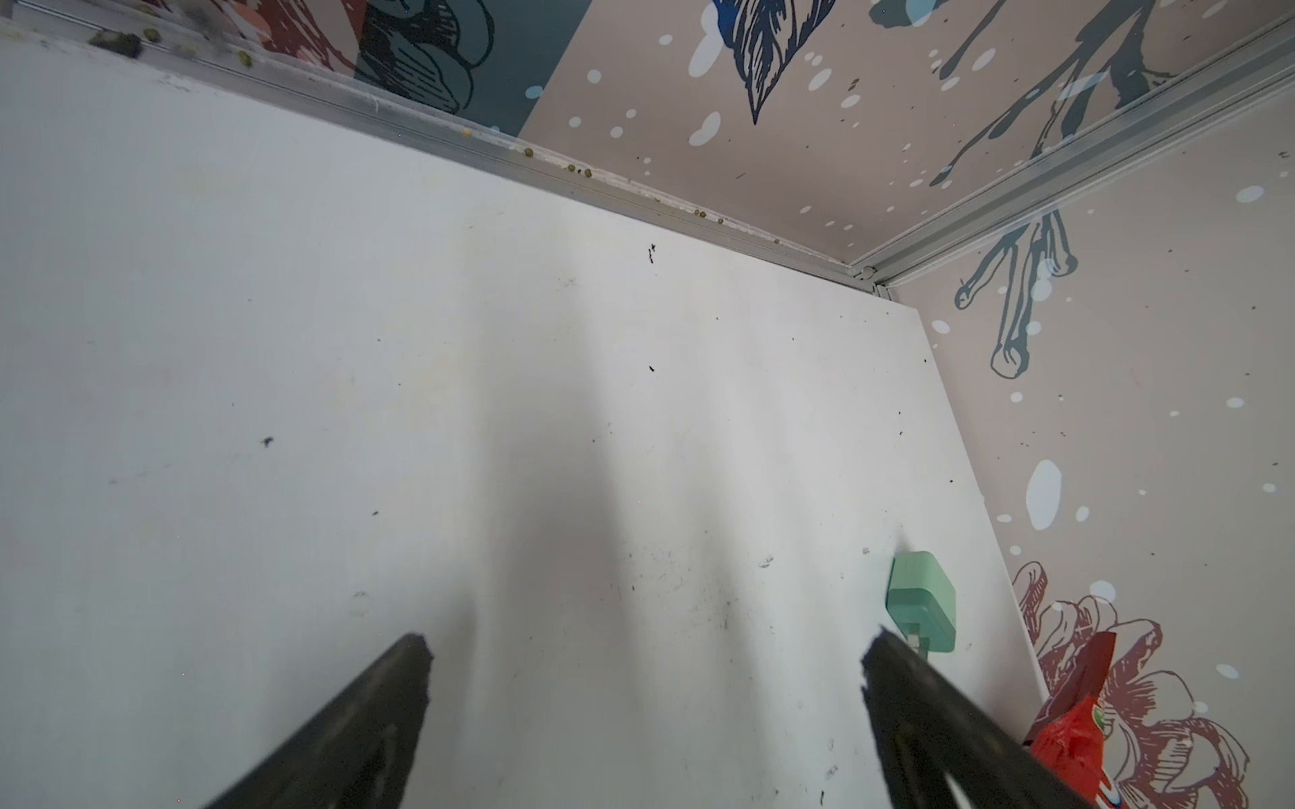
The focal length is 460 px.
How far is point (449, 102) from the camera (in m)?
0.251
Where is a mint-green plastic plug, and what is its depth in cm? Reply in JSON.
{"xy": [919, 594], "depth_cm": 29.2}
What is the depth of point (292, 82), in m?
0.202
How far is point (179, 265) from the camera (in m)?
0.128
